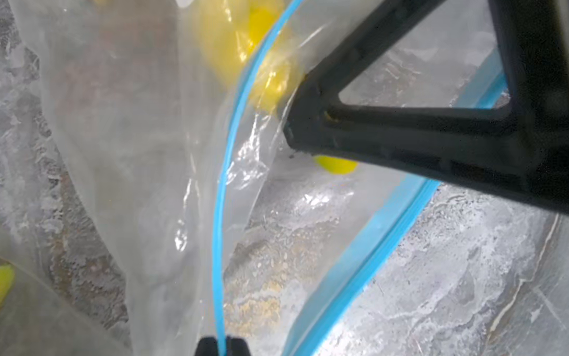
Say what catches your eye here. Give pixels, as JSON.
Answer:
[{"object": "bag", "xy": [165, 168]}, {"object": "banana", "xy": [241, 33]}]

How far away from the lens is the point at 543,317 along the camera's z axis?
0.728 ft

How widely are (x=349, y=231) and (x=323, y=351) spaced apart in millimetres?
54

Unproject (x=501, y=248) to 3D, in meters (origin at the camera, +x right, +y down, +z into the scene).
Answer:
(0.118, 0.036, 0.222)

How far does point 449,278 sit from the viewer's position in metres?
0.205

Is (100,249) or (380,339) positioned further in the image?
(380,339)

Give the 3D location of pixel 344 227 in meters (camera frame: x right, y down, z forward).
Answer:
(0.029, 0.023, 0.188)

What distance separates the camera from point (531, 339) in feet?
0.707

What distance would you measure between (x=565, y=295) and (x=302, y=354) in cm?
16.3

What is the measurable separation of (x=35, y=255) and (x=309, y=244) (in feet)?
0.404

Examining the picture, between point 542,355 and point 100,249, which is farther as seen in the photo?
point 542,355

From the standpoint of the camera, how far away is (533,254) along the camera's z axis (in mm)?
230

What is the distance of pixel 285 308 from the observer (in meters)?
0.168

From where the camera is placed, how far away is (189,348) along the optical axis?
148 millimetres

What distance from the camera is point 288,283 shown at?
0.559 ft

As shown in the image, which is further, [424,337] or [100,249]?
[424,337]

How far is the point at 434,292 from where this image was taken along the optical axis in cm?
20.0

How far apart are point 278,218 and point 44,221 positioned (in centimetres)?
10.6
